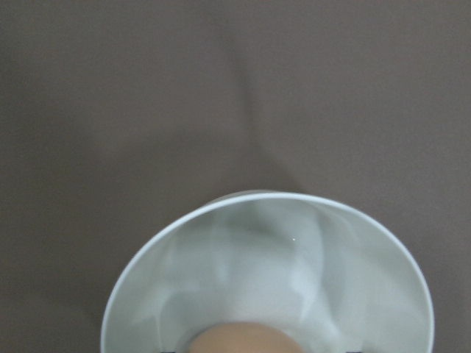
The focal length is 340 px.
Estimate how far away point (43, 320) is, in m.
0.165
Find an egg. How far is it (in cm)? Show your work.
Pixel: (242, 341)
Endpoints: (196, 337), (289, 337)
Span in the image = 289 − 196 = 93 px
Actual span ≈ 4.2 cm
Depth = focal length × actual span ÷ span in the image = 340 × 4.2 ÷ 93 = 15.4 cm
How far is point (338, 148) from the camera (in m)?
0.154
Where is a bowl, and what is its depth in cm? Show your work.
Pixel: (147, 257)
Endpoints: (122, 272), (421, 272)
Span in the image = 421 − 122 = 299 px
Actual span ≈ 12.0 cm
Depth = focal length × actual span ÷ span in the image = 340 × 12.0 ÷ 299 = 13.6 cm
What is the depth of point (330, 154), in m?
0.154
